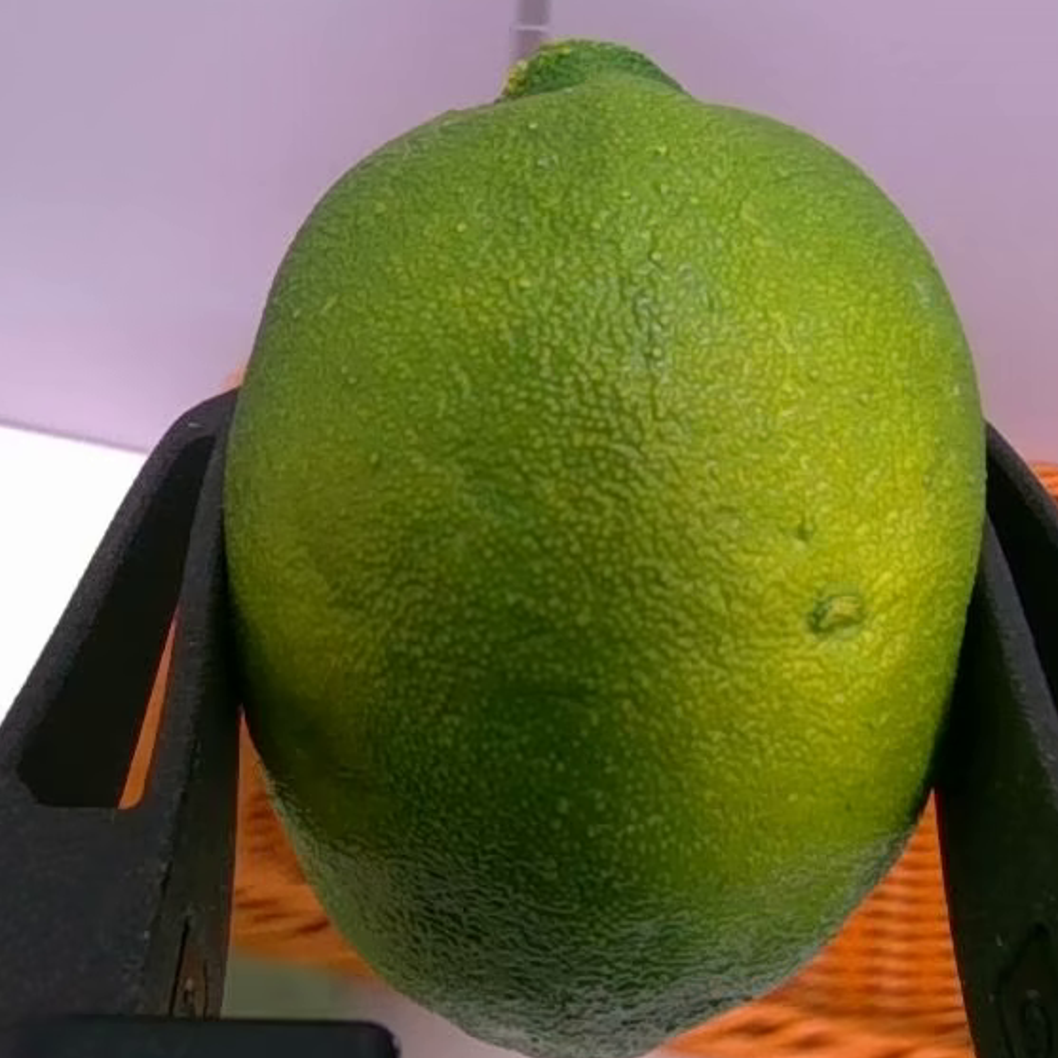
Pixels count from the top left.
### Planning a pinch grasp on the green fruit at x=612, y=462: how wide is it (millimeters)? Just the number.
62

